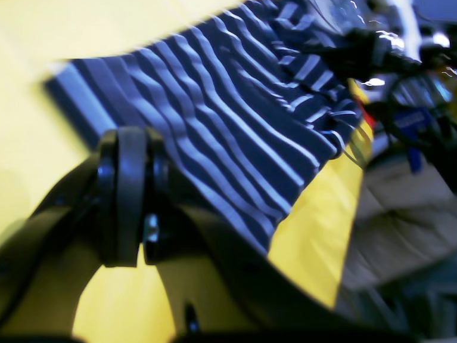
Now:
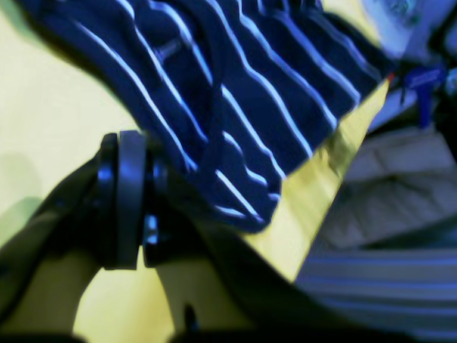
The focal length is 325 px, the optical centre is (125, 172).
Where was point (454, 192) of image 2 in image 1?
[456, 224]
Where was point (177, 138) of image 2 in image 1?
hidden
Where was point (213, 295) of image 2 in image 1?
on the gripper
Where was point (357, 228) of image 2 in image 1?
[366, 268]
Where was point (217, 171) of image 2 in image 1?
hidden
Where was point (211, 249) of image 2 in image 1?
on the gripper
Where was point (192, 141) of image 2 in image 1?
hidden
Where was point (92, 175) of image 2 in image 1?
on the gripper
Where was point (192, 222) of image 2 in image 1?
on the gripper
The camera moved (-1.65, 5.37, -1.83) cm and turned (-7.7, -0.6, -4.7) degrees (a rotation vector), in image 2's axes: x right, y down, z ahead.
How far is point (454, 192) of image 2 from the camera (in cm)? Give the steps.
In image 1: (456, 224)
Lens distortion: too large to triangulate
Estimated depth ≈ 114.0 cm
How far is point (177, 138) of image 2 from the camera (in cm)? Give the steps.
In image 1: hidden, so can't triangulate
Estimated depth ≈ 24.3 cm
